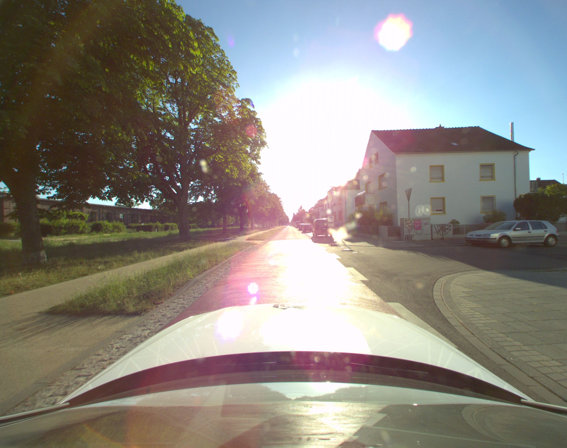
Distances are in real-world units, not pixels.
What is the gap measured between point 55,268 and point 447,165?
26.0 metres

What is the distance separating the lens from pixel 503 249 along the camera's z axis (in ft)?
34.2

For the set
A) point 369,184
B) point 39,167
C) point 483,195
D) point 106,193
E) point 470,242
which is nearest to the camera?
point 39,167

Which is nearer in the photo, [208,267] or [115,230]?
[208,267]

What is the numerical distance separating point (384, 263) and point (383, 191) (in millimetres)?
16484

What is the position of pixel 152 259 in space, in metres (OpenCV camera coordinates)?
(-6.04, 1.61, 9.48)

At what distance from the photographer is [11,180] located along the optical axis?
684 centimetres

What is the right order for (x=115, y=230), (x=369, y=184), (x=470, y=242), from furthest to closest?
(x=115, y=230) → (x=369, y=184) → (x=470, y=242)

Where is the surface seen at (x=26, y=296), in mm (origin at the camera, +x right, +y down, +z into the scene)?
(-5684, 1583, 4615)

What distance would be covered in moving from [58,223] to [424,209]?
45196 mm

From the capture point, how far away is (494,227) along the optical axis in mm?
11918

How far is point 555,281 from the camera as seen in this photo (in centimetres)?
499

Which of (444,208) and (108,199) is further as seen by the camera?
(444,208)

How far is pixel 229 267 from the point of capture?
7.38 metres

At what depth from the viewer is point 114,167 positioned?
8132mm

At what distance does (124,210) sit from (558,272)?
75.6m

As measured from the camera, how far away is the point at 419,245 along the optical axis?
12.9 m

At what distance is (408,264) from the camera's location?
25.5ft

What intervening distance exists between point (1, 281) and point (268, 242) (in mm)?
13917

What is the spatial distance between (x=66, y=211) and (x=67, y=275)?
18.1 feet

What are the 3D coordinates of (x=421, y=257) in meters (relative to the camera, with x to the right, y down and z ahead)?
(5.65, 1.44, 8.95)

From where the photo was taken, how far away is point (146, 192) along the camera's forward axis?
45.6 feet

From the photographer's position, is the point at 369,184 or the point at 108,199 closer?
the point at 108,199
